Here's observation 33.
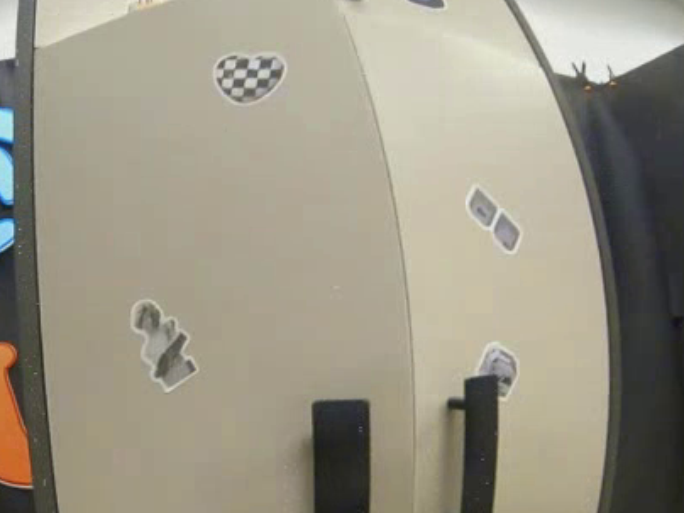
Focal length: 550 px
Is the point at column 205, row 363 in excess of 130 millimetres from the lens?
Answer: yes
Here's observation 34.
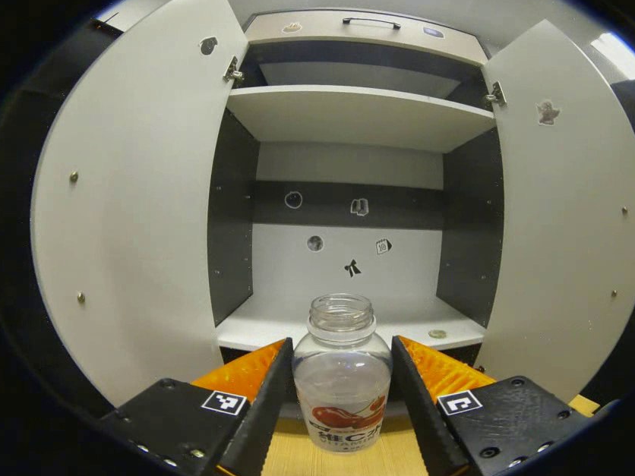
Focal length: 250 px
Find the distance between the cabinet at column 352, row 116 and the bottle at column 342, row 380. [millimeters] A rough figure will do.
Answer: about 440 millimetres
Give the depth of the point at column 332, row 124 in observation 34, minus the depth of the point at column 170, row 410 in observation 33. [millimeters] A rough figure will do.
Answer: 105 millimetres
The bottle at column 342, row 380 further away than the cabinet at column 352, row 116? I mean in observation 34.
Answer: no
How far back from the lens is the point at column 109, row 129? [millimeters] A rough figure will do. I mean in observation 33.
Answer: about 355 millimetres
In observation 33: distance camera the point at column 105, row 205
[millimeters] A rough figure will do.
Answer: about 347 millimetres
